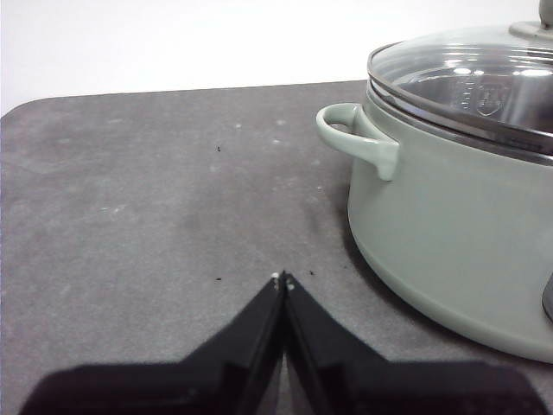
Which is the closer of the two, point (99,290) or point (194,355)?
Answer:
Point (194,355).
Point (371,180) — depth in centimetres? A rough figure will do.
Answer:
26 cm.
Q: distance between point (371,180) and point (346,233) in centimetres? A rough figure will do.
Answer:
11 cm.
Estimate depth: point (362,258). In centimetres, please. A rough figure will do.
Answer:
33 cm.
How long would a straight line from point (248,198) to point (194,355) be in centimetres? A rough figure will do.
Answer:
33 cm.
